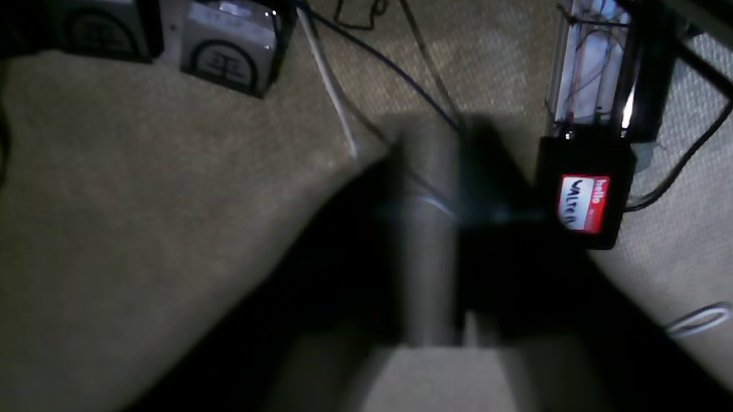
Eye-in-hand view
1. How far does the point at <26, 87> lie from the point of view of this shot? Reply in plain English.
Close to 484 mm.
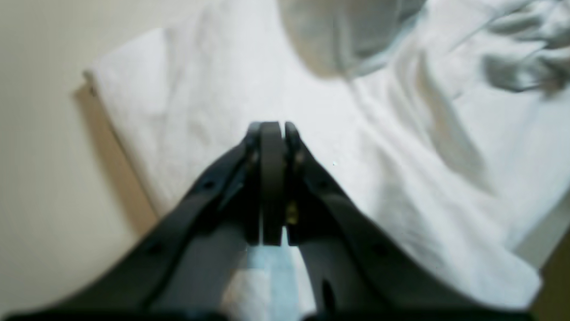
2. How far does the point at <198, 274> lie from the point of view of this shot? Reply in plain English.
Close to 71 mm.
